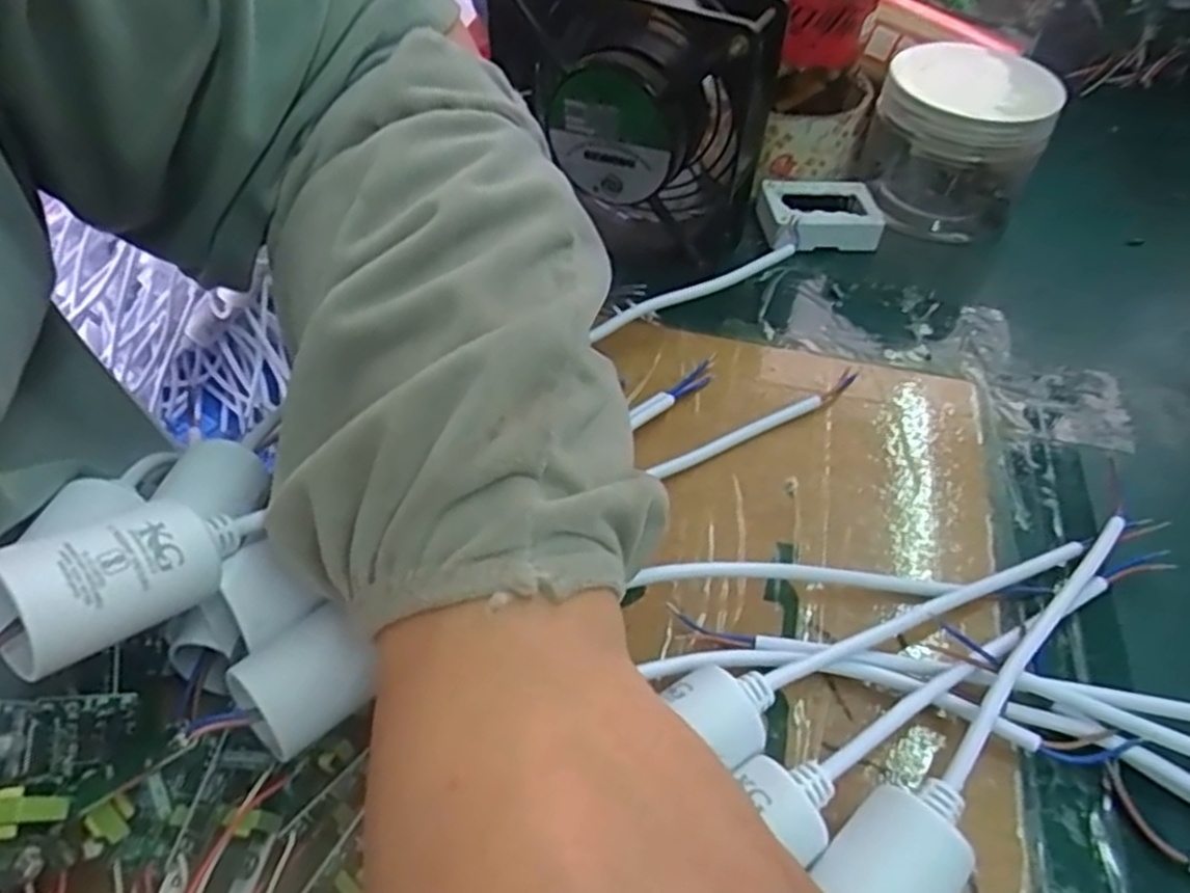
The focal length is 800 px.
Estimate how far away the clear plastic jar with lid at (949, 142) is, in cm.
41.7
